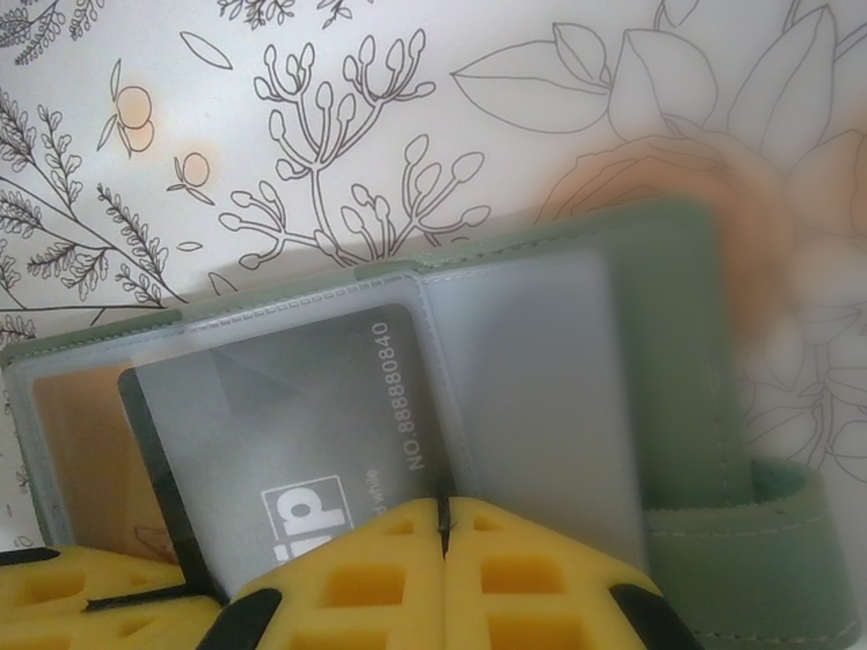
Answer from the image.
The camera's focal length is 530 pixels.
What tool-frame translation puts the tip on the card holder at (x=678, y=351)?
The fingertips will meet the card holder at (x=678, y=351) after a gripper-frame move of 34 mm right, 36 mm up and 2 mm back.
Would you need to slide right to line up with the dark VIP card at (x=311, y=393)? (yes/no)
no
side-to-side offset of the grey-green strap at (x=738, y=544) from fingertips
The TCP must translate sideways to align with the grey-green strap at (x=738, y=544), by 41 mm right.
